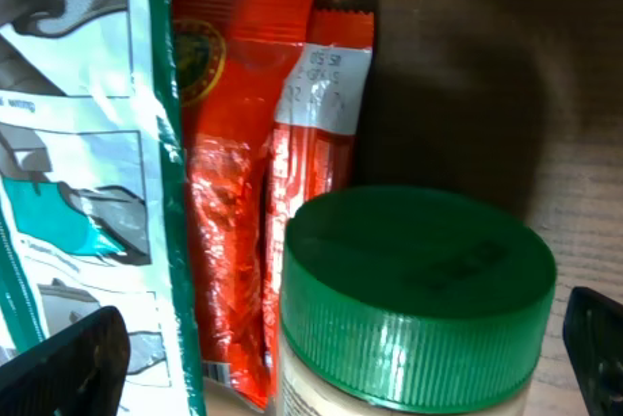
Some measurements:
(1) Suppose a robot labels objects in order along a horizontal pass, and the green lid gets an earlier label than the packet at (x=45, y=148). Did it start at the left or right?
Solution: Right.
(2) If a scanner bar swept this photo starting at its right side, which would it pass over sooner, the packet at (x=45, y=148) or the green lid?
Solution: The green lid.
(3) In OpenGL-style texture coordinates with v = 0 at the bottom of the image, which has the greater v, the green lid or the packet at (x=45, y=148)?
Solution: The packet.
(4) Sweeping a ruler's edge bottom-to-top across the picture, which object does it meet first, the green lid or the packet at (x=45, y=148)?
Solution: The green lid.
